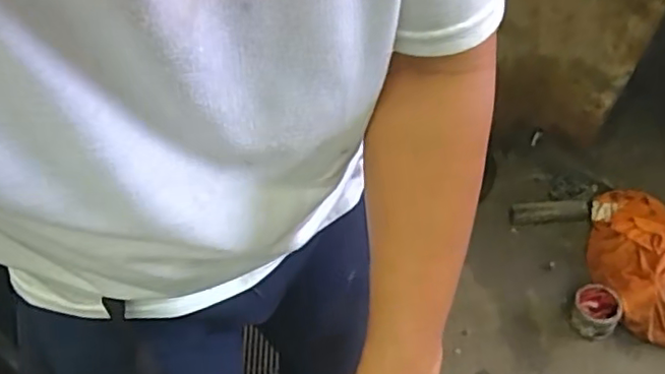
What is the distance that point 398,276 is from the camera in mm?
423

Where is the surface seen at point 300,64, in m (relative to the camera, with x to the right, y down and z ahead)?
(-0.017, -0.066, 0.338)

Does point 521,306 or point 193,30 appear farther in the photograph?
point 521,306

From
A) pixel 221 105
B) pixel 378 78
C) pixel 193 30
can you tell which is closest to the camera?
pixel 193 30

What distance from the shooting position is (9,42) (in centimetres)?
25.2

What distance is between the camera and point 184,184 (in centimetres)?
37.3

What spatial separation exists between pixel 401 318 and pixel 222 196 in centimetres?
14.7

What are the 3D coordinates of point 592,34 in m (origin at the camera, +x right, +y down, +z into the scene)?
(0.550, -0.324, 1.302)

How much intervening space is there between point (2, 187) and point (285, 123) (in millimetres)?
151

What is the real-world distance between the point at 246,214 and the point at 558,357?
3.879 feet

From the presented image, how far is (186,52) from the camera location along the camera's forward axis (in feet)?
0.943

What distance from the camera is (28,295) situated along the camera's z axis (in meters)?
0.586

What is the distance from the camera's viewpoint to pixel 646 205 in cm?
154.2

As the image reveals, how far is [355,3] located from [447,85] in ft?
0.288

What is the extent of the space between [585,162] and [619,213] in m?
0.189

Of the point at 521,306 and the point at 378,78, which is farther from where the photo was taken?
the point at 521,306

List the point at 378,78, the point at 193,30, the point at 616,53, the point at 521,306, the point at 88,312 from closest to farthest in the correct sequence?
the point at 193,30 → the point at 378,78 → the point at 88,312 → the point at 616,53 → the point at 521,306

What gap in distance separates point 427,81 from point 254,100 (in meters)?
0.109

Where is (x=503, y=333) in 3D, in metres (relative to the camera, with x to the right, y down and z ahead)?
(0.406, 0.348, 1.449)

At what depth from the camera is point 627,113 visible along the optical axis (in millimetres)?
1397

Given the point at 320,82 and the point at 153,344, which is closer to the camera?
the point at 320,82

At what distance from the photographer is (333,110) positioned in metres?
0.382

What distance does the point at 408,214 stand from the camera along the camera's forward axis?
0.400 m
